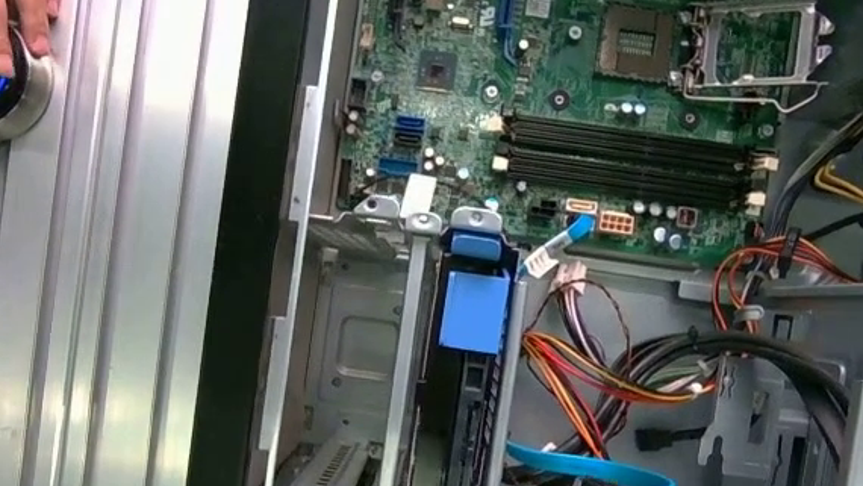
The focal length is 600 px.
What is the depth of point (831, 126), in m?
0.348
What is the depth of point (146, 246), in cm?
36.9
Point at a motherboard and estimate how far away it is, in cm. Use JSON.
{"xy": [563, 82], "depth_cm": 34.3}
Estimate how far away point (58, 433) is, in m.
0.372
